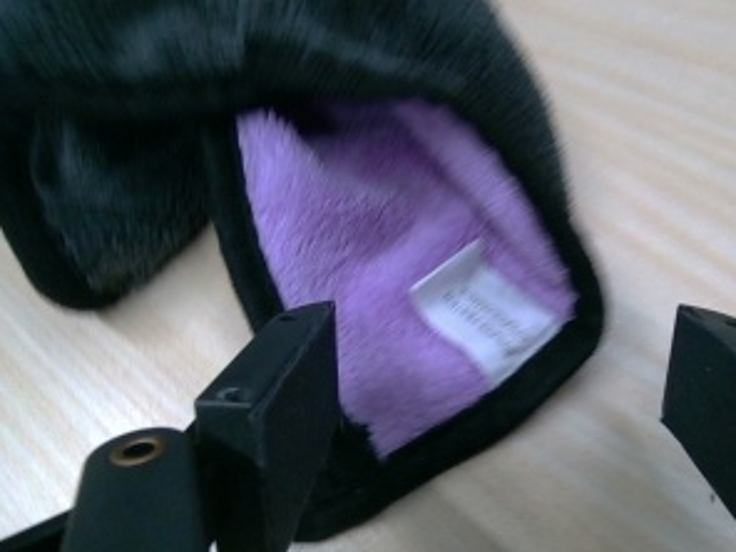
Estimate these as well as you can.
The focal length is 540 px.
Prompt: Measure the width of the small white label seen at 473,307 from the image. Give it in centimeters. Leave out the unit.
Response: 2.1

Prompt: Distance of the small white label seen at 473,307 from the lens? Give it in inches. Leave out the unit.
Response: 5.1

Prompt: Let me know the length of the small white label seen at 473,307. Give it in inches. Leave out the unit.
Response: 1.2

